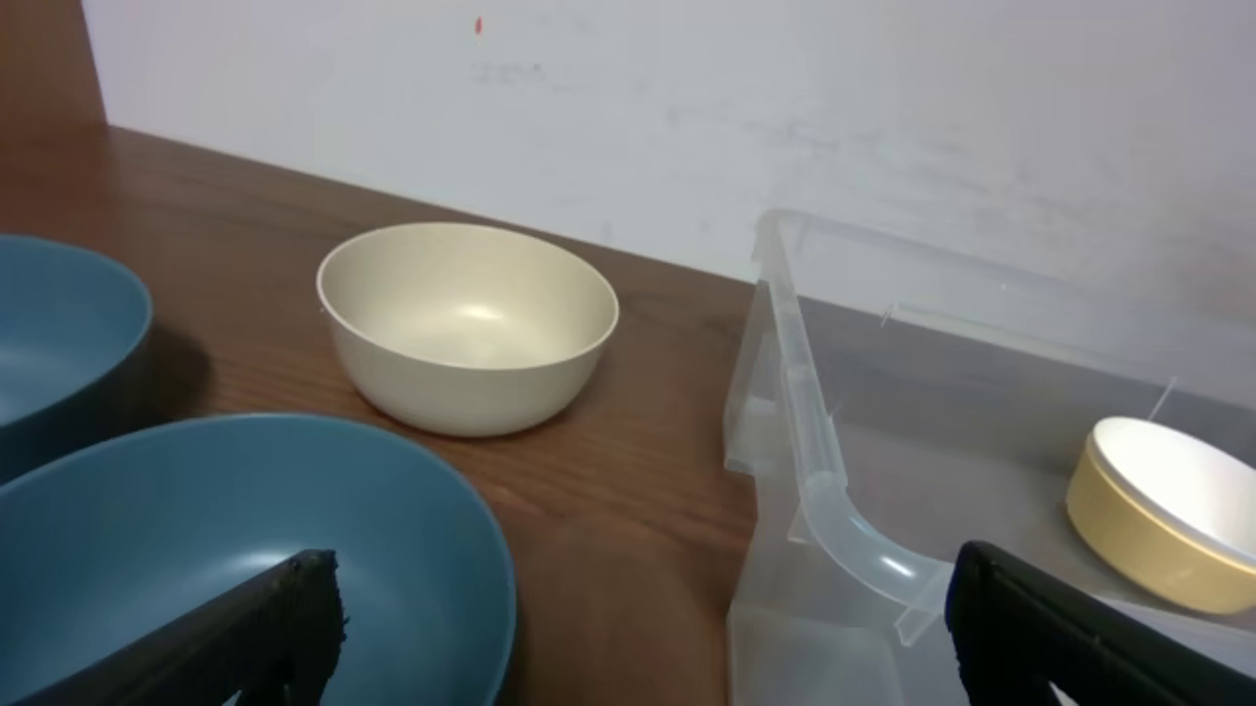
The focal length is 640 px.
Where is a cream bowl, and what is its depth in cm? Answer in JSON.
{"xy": [473, 314], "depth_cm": 43.9}
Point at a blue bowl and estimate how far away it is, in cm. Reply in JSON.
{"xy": [154, 518], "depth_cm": 24.1}
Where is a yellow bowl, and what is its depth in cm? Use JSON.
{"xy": [1162, 510], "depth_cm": 33.2}
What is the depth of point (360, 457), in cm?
26.7
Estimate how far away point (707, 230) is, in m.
0.59
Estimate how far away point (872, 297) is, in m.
0.39
